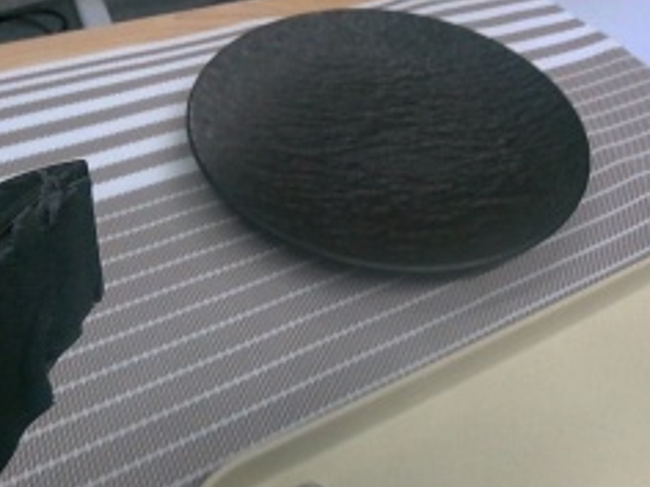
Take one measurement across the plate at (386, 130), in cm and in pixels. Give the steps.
Actual size ≈ 20.1 cm
Opposite edges: (189, 120), (586, 160)
Apparent size = sqrt((586 - 189)^2 + (160 - 120)^2) = 399 px
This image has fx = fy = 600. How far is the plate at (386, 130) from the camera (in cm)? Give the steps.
Distance from the camera = focal length * actual size / apparent size = 600 * 20.1 / 399 = 30.2 cm
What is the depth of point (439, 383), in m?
0.224
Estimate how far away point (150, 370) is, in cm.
22.7
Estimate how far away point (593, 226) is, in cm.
29.9
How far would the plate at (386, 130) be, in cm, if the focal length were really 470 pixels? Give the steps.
Distance from the camera = focal length * actual size / apparent size = 470 * 20.1 / 399 = 23.7 cm
